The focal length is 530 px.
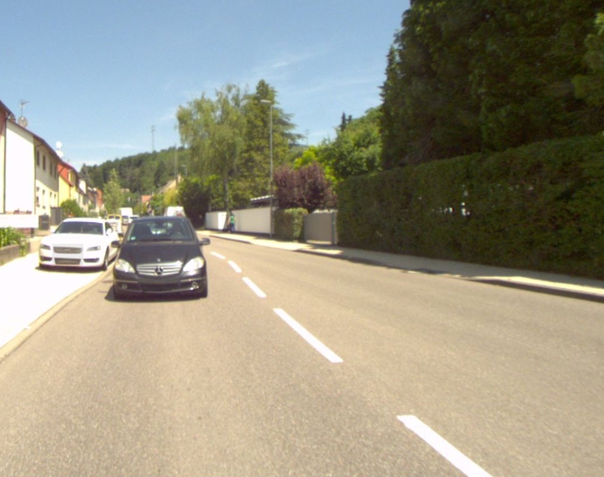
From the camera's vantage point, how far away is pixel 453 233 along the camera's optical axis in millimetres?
15868

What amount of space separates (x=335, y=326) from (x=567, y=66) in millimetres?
9402

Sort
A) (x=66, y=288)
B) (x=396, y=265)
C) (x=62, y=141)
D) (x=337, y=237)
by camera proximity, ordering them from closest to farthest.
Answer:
(x=66, y=288) < (x=396, y=265) < (x=337, y=237) < (x=62, y=141)

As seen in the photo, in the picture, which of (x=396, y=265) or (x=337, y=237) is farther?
(x=337, y=237)

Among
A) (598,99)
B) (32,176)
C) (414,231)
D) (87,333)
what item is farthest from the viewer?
(32,176)

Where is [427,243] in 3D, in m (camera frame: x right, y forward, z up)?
(3.31, 17.06, -0.14)

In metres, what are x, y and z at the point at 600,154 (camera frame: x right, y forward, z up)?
(5.15, 11.58, 1.56)

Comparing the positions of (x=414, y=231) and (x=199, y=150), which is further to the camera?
(x=199, y=150)

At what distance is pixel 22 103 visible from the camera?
117 feet

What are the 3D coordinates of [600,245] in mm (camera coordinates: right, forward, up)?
(5313, 12026, -108)

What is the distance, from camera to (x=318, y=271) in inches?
599

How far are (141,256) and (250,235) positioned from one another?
26832 millimetres

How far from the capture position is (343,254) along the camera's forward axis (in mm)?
19878

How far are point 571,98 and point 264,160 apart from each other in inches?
1147

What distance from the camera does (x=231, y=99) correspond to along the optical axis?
5361 cm

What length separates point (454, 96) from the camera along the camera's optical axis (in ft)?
54.4

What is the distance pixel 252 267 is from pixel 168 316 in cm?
763

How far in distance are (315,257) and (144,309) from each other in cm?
1142

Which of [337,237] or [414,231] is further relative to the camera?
[337,237]

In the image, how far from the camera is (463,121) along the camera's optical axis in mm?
16432

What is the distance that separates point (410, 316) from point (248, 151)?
36114mm

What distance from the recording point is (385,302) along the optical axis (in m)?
10.4

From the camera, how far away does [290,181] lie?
100ft
